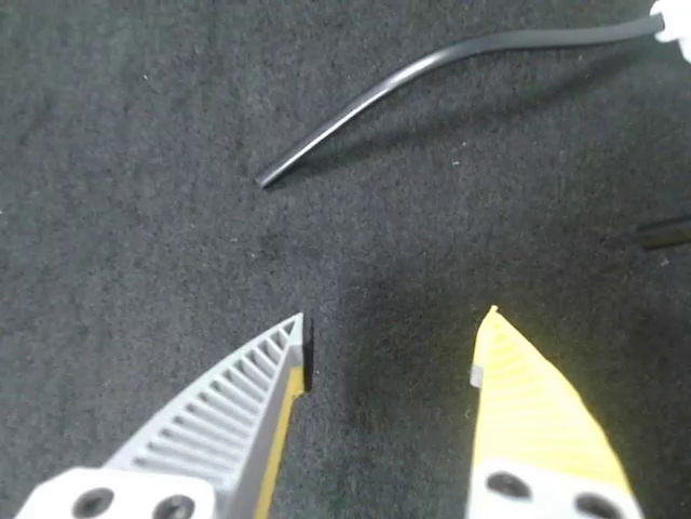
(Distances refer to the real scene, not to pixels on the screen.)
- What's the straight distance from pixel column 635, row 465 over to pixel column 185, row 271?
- About 5.7 in
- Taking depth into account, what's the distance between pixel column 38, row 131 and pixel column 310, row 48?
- About 3.6 in
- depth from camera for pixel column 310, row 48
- About 6.1 in
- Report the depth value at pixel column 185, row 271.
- About 6.1 in
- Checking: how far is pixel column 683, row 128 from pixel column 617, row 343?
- About 2.7 in
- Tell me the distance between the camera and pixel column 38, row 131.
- About 6.3 in
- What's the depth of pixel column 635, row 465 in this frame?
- About 5.6 in
